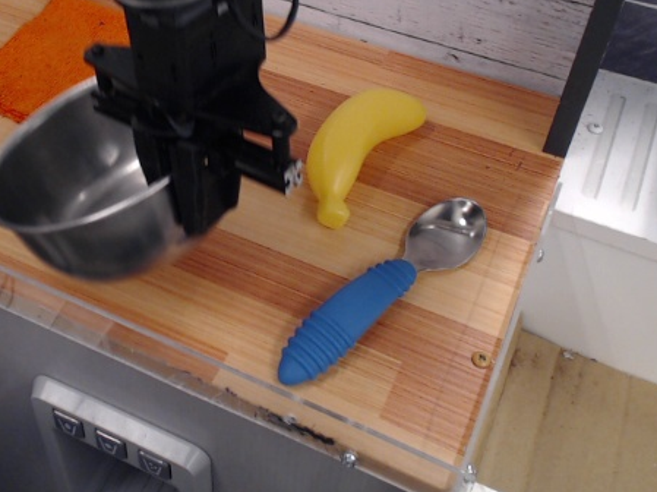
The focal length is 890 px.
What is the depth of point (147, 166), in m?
0.354
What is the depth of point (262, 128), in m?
0.306
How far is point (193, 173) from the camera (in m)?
0.334
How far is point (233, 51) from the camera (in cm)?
32.9
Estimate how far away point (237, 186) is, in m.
0.362
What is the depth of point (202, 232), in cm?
35.7
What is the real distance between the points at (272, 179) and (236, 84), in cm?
3.8
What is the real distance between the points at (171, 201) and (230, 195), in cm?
2.4
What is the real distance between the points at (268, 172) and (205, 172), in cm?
2.6
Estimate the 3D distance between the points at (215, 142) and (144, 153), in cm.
3.6
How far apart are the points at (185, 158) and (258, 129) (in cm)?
3.8
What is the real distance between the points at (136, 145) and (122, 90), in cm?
2.8
